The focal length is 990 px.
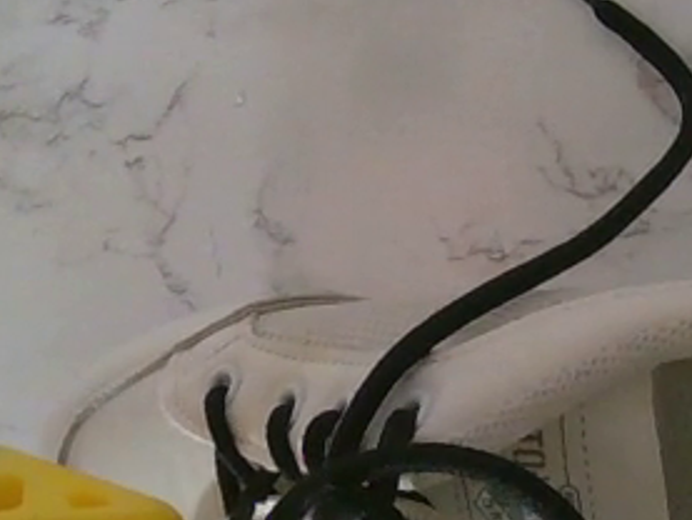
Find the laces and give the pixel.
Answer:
(688, 118)

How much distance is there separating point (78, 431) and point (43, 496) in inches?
3.21

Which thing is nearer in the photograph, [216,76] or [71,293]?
[216,76]

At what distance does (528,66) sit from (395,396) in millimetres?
107

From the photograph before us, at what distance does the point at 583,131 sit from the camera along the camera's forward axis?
211 mm

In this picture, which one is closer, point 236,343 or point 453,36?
point 236,343

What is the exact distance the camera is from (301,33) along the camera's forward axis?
0.844 feet

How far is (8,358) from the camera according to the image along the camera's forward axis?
0.306 metres

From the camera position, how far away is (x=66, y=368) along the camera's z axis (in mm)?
290

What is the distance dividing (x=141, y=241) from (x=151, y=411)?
0.088 meters

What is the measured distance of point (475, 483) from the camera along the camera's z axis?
12.9 centimetres

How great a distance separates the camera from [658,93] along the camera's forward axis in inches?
8.00

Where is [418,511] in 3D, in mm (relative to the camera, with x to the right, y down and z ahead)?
(10, 34, 129)

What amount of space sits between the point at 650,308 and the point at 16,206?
0.233 metres

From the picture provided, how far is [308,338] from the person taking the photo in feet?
0.594

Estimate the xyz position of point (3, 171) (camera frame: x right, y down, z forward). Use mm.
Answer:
(-106, -27, 317)

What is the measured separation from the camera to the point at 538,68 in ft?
0.718
